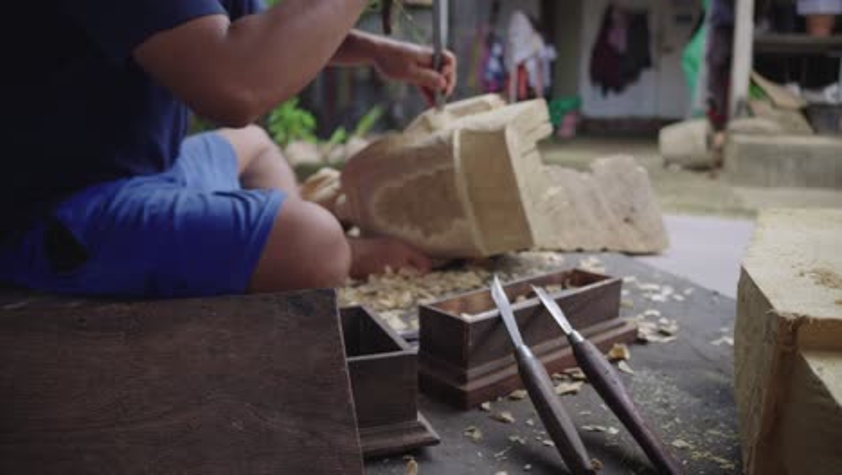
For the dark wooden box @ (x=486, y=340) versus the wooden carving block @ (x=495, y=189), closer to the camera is the dark wooden box.
